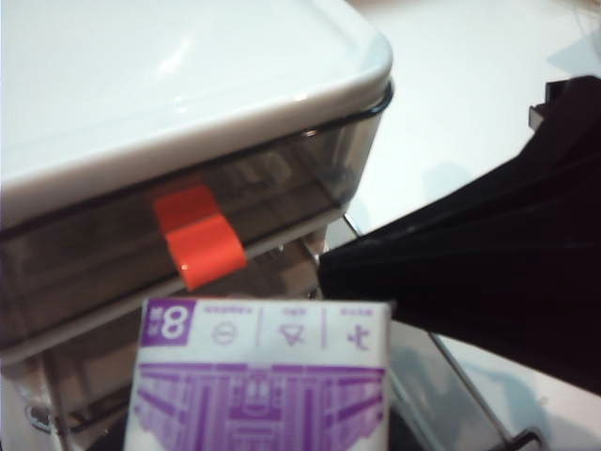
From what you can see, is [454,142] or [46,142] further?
[454,142]

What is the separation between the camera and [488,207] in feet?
0.32

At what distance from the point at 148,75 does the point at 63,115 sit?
2.1 centimetres

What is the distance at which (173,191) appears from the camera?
0.339 feet

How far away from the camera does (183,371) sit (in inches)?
2.93

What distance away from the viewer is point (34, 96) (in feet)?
0.31

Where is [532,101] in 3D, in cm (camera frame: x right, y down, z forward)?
(20.0, -11.1, 38.3)

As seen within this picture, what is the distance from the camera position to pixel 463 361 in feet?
0.76

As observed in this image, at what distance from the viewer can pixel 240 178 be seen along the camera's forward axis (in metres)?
0.11

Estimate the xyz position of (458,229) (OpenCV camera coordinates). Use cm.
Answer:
(3.5, 0.1, 10.0)

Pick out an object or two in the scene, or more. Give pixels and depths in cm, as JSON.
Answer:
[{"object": "pack", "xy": [258, 377], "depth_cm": 7.5}]

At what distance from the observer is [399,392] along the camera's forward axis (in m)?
0.22

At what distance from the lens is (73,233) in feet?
0.32

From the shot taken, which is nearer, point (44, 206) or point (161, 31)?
point (44, 206)

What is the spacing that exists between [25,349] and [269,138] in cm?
8.8

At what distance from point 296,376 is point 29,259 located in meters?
0.07

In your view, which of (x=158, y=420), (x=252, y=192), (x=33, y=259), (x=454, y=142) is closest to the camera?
(x=158, y=420)

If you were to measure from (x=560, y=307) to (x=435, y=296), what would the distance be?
0.087 ft
